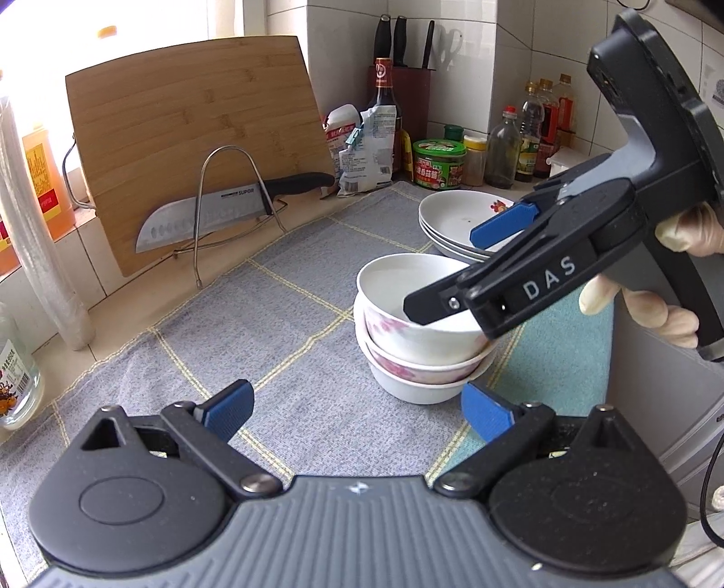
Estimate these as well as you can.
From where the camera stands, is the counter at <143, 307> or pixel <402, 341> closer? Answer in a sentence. It's pixel <402, 341>.
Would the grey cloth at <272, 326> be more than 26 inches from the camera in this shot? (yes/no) no
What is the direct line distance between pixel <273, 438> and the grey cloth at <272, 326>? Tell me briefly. Looks like 4.9 inches.
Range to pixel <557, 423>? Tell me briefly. 3.6 inches.
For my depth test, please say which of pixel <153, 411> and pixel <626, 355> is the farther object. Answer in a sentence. Pixel <626, 355> is the more distant one.
